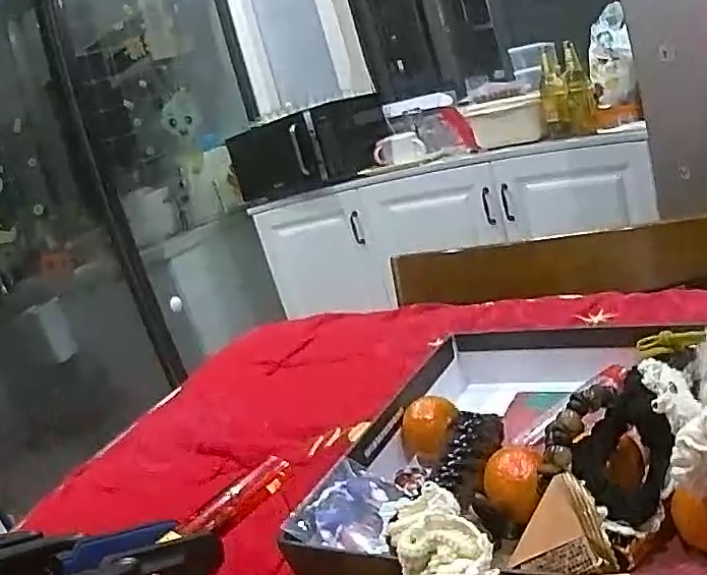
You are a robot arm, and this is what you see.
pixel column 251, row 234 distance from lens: 2.36 m
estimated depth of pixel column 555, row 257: 0.77 m
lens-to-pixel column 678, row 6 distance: 0.98 m
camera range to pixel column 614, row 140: 1.52 m
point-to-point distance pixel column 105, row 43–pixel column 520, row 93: 1.32 m
